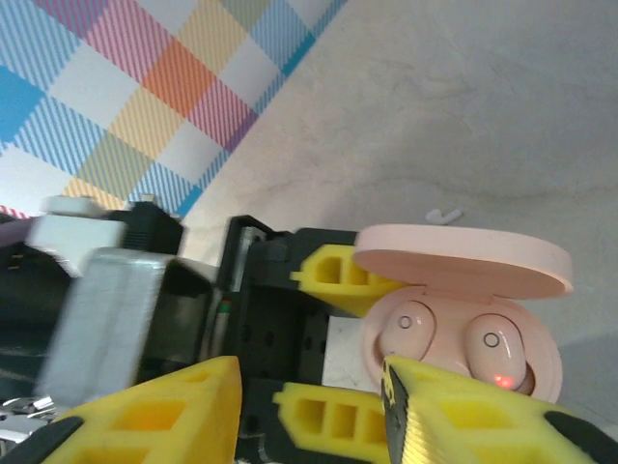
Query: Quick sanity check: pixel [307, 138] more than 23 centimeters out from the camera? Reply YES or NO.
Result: YES.
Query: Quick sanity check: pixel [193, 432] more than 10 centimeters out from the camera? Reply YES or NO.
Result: NO.
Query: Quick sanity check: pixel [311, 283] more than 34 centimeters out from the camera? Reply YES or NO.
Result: NO.
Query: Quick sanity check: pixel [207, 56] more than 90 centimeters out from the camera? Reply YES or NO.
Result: NO.
